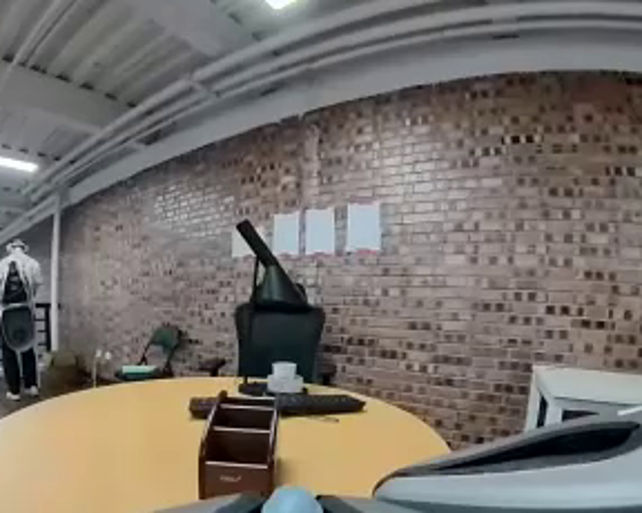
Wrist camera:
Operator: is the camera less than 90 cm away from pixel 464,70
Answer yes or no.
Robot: no
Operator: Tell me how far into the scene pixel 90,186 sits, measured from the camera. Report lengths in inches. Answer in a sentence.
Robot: Relative to the camera, pixel 90,186 sits at a depth of 148.7 in.
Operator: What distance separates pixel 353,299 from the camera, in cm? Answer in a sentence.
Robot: In this image, the depth of pixel 353,299 is roughly 208.0 cm.
